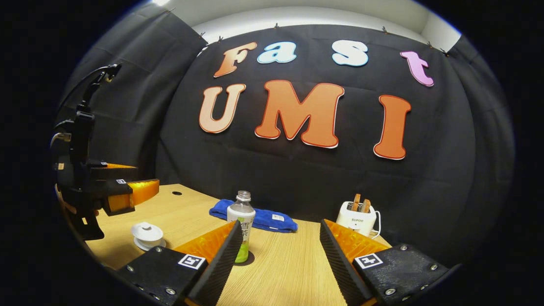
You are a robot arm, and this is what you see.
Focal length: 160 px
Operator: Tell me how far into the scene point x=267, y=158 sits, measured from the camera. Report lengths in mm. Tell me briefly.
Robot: Close to 706 mm.
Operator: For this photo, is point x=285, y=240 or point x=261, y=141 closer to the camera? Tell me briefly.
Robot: Point x=285, y=240 is nearer the lens.
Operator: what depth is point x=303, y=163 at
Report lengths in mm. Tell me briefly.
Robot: It's about 646 mm away.
